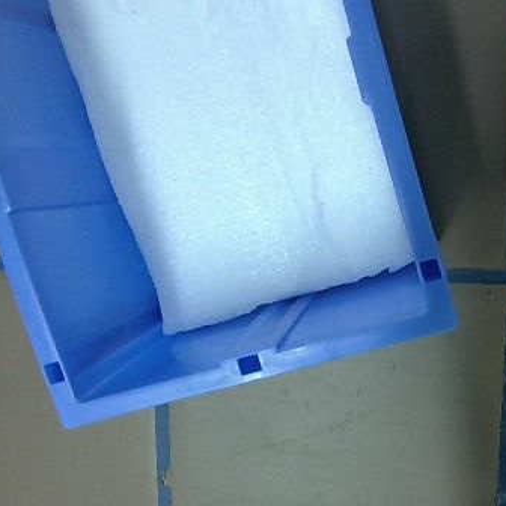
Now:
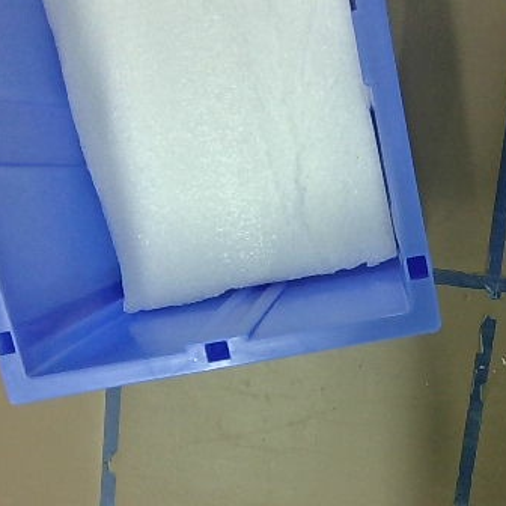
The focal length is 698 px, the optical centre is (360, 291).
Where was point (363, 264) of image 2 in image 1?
[385, 270]
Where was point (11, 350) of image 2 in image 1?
[61, 378]
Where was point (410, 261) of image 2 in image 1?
[423, 264]
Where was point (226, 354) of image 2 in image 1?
[258, 367]
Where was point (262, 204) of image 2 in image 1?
[284, 221]
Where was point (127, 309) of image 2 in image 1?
[166, 331]
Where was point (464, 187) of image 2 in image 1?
[478, 187]
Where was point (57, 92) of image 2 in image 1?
[86, 135]
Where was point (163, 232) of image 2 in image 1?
[194, 257]
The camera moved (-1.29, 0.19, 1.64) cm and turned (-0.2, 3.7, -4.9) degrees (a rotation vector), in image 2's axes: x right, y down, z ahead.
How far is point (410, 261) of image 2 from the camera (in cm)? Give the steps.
In image 1: (423, 264)
Lens distortion: small
Without the rotation = (423, 264) rotated by (0.2, -3.7, 4.9) degrees = (380, 265)
Parallax in x = 380 - 410 = -30 px
Pixels from centre = 380 - 360 = 20 px
Depth = (focal length * move right - pixels from centre * move ahead) / parallax = (698 * (-1.29) - 20 * 1.64) / (-30) = (-900.42 - 32.8) / (-30) = -933.22 / (-30) = 31.1 cm
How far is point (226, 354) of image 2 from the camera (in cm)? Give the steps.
In image 1: (258, 367)
Lens distortion: small
Without the rotation = (258, 367) rotated by (0.2, -3.7, 4.9) degrees = (205, 354)
Parallax in x = 205 - 226 = -21 px
Pixels from centre = 205 - 360 = -155 px
Depth = (focal length * move right - pixels from centre * move ahead) / parallax = (698 * (-1.29) - (-155) * 1.64) / (-21) = (-900.42 - (-254.2)) / (-21) = -646.22 / (-21) = 30.8 cm
